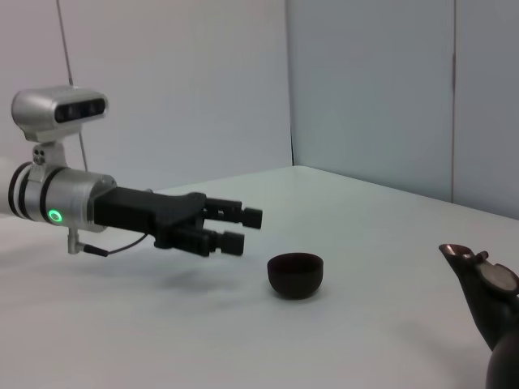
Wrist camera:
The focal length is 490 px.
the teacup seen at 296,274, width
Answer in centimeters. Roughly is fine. 5 cm.
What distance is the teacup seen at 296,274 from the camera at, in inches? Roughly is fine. 17 in.
